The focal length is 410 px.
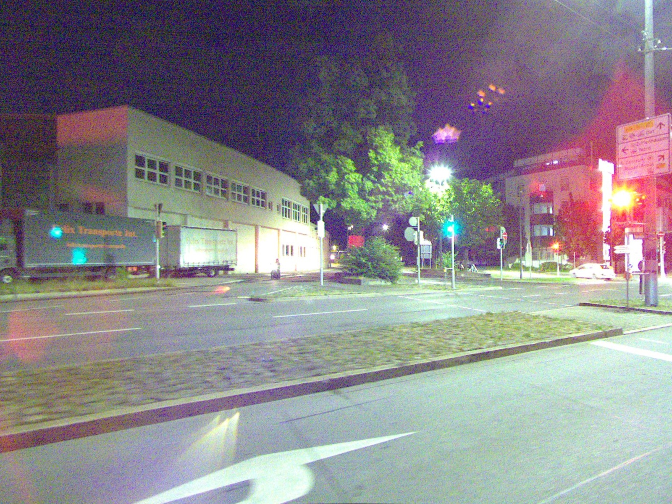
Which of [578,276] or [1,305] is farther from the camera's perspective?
[578,276]

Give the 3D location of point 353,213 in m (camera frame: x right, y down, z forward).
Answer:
(0.97, -2.07, 23.25)

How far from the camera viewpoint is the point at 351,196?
23067 millimetres

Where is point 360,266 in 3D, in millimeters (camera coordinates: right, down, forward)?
(1554, 871, 25114)

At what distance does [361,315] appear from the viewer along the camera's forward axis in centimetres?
1023

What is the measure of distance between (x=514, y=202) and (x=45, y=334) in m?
74.7

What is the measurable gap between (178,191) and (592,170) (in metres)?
63.6

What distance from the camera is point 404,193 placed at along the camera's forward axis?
80.6ft

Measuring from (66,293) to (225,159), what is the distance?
83.4 feet

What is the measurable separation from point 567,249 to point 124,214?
59.9 meters

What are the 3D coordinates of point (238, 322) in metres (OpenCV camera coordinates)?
(-2.08, 1.47, 9.01)

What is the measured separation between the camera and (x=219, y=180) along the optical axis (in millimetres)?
38948

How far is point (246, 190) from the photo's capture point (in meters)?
43.3

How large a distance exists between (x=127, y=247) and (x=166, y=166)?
30.3 feet

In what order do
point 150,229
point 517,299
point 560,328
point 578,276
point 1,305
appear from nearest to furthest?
point 560,328
point 1,305
point 517,299
point 150,229
point 578,276

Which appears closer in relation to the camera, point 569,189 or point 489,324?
point 489,324

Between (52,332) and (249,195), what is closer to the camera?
(52,332)

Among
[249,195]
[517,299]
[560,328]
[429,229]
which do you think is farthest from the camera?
[429,229]

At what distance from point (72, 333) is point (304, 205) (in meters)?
52.8

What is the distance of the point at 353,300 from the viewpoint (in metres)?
14.1

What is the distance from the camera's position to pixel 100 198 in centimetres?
3020

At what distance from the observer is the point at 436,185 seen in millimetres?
47860

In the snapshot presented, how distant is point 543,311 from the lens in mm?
11111
